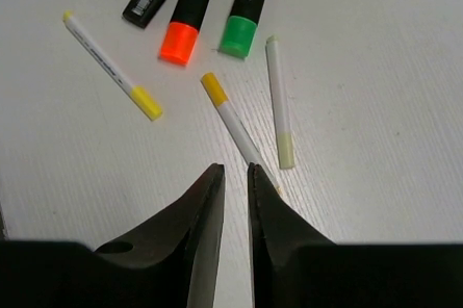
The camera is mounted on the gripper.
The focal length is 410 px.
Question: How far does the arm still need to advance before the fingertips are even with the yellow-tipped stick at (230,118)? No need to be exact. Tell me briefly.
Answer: Close to 0.15 m.

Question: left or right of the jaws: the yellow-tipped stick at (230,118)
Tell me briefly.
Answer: From what I can see, left.

